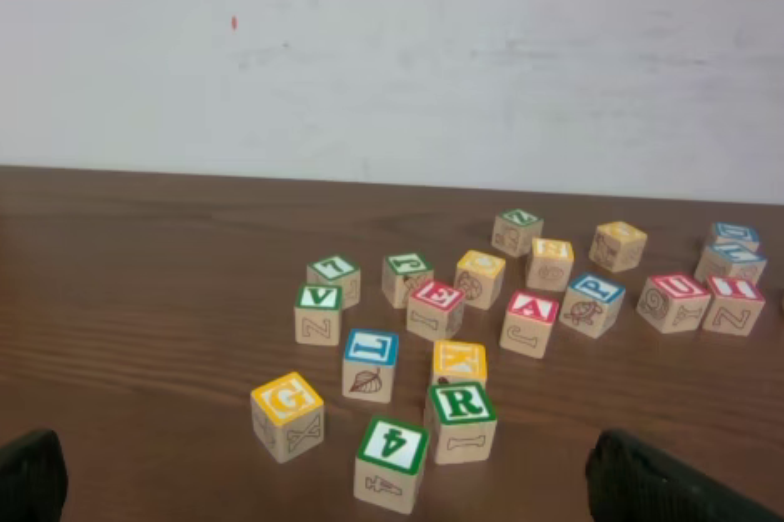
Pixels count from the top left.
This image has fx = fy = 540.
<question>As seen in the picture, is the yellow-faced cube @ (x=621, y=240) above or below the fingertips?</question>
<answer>above</answer>
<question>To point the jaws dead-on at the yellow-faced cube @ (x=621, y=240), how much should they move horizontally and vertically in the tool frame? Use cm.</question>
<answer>24.3 cm right / 10.0 cm down</answer>
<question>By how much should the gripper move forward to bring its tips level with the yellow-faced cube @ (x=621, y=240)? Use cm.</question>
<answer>33.4 cm</answer>
